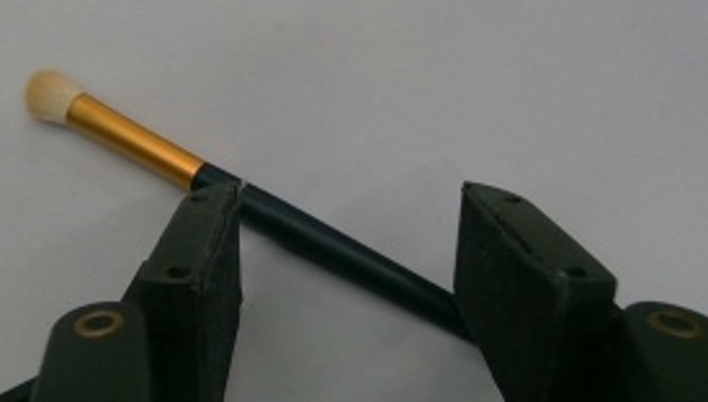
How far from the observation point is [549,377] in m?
0.075

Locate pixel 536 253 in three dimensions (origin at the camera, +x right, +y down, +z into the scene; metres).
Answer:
(0.024, 0.007, 0.078)

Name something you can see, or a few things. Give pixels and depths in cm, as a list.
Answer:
- small brush (261, 207): 11.9 cm

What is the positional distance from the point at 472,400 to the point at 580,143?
0.069m

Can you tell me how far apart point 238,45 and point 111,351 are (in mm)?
103

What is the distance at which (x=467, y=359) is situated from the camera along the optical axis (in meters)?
0.114

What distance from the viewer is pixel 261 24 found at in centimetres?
14.8

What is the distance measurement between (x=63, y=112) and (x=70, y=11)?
3.7 centimetres

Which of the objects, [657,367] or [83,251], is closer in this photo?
[657,367]

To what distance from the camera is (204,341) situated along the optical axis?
6.9 centimetres

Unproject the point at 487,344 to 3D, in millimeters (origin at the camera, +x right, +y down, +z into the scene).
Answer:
(20, 22, 90)

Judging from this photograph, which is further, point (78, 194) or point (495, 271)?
point (78, 194)

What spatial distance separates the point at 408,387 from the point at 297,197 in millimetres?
46

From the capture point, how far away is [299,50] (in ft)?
0.478

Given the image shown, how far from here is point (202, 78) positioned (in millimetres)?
138

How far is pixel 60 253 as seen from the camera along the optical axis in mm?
113

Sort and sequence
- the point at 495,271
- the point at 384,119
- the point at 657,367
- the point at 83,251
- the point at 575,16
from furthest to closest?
the point at 575,16 > the point at 384,119 > the point at 83,251 > the point at 495,271 > the point at 657,367

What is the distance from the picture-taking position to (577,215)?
0.132 metres
